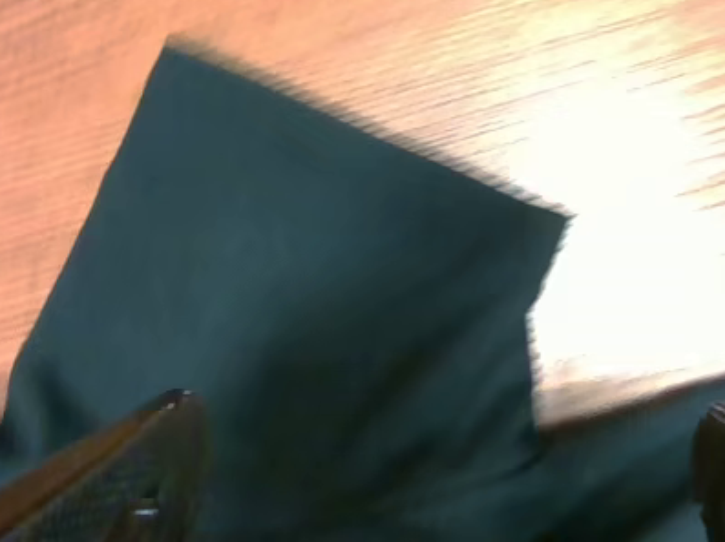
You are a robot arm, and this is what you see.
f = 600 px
<question>Looking at this frame, should the TCP go left to align with the black cloth seen at (x=302, y=274)?</question>
<answer>Yes.</answer>
<question>Range to the black cloth seen at (x=302, y=274)?</question>
<answer>0.200 m from the camera.</answer>
